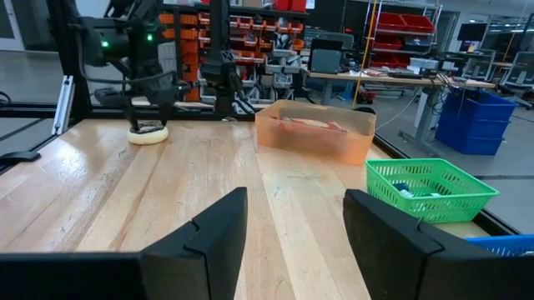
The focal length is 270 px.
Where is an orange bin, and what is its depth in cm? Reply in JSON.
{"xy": [340, 145], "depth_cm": 55.7}
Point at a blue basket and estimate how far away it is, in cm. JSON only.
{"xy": [482, 105], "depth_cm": 253.7}
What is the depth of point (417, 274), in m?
0.06
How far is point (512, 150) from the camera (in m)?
3.02
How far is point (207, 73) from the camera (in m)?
0.69
